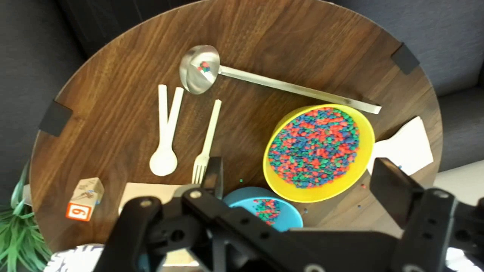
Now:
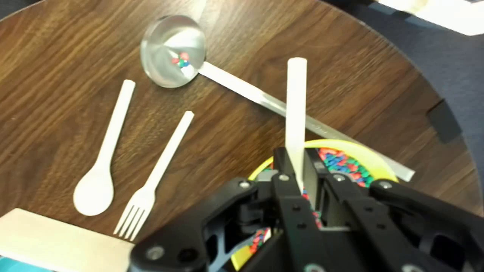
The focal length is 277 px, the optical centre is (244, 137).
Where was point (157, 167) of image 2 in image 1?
[205, 140]
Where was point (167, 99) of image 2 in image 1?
[200, 95]
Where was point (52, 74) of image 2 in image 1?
[121, 99]
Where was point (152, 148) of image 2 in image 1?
[199, 128]
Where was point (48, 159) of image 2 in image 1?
[136, 151]
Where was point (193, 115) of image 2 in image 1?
[220, 101]
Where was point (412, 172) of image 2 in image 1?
[379, 107]
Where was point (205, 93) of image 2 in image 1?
[225, 84]
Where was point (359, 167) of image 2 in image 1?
[341, 113]
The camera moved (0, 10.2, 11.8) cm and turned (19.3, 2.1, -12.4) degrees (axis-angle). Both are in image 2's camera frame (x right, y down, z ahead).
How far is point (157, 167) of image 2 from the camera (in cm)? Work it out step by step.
Same point in image 1: (205, 140)
Lens distortion: small
Corrected for the turn = (205, 140) rotated by (-19.3, -2.1, 12.4) degrees = (182, 226)
Parallax in y = 226 - 167 = 59 px
Pixels from centre = 226 - 137 = 89 px
Depth = (focal length · move down - pixels from centre · move ahead) / parallax = (277 · 10.2 - 89 · 11.8) / 59 = (2825.4 - 1050.2) / 59 = 1775.2 / 59 = 30.1 cm
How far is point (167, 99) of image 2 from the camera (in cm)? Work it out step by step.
Same point in image 1: (200, 95)
Lens distortion: small
Corrected for the turn = (200, 95) rotated by (-19.3, -2.1, 12.4) degrees = (189, 179)
Parallax in y = 179 - 99 = 80 px
Pixels from centre = 179 - 137 = 42 px
Depth = (focal length · move down - pixels from centre · move ahead) / parallax = (277 · 10.2 - 42 · 11.8) / 80 = (2825.4 - 495.6) / 80 = 2329.8 / 80 = 29.1 cm
